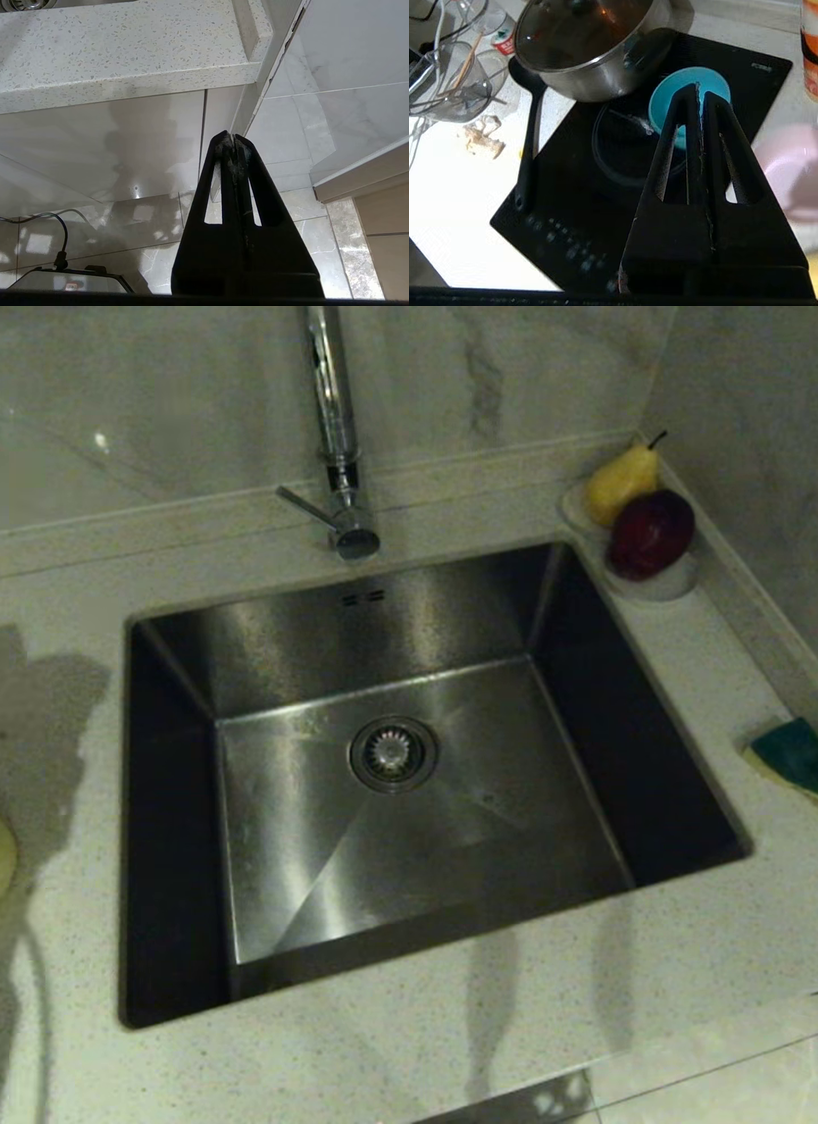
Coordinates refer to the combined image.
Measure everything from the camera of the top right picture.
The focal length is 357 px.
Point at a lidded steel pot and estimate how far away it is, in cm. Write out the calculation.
Location: (590, 26)
Endpoints: (514, 52), (670, 8)
Span in the image = √((670 - 514)² + (52 - 8)²) = 162 px
Real span ≈ 23.9 cm
Depth = focal length × real span / span in the image = 357 × 23.9 / 162 = 52.7 cm
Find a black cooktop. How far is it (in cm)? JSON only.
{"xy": [639, 169], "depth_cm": 50.9}
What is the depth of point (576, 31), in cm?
57.2
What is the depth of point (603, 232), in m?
0.477
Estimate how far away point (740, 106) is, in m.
0.483
